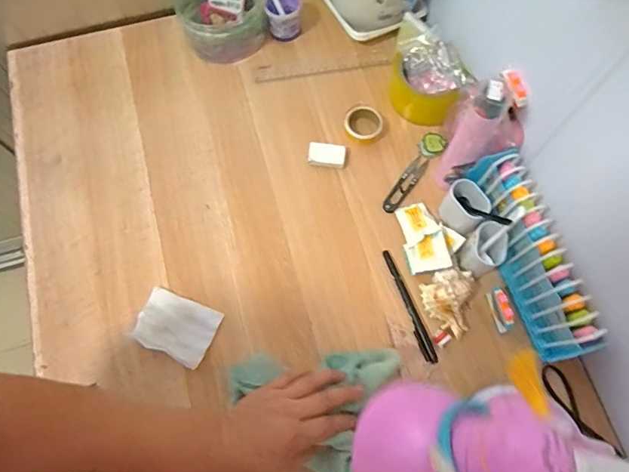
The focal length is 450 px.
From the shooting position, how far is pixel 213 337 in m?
0.524

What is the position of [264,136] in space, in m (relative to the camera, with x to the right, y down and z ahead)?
(-0.067, -0.135, 0.614)

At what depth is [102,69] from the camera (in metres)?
0.657

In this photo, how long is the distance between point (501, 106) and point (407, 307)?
0.244m

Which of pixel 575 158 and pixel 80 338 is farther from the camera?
pixel 80 338

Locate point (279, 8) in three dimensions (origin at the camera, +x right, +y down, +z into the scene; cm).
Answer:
(-4.9, -32.5, 64.7)

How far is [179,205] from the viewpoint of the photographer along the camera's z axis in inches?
23.02

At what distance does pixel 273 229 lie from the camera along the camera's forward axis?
0.568m

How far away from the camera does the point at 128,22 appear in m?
0.679

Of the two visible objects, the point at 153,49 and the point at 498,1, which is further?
the point at 153,49

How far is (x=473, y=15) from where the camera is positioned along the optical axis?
58.0cm

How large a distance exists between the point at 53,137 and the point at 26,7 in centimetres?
18.6

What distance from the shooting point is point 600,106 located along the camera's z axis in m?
0.395

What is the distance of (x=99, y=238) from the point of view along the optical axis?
571mm

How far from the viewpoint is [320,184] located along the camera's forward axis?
23.06 inches

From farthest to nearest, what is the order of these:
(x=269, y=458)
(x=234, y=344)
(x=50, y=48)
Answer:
(x=50, y=48) → (x=234, y=344) → (x=269, y=458)

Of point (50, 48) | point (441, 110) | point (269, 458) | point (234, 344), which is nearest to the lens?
point (269, 458)

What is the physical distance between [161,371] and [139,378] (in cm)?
2.4

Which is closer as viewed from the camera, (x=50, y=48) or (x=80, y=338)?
(x=80, y=338)

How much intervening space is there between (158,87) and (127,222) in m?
0.209

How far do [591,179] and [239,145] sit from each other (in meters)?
0.422

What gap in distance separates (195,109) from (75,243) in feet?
0.773

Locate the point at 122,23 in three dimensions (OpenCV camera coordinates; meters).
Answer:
(-0.284, -0.315, 0.680)
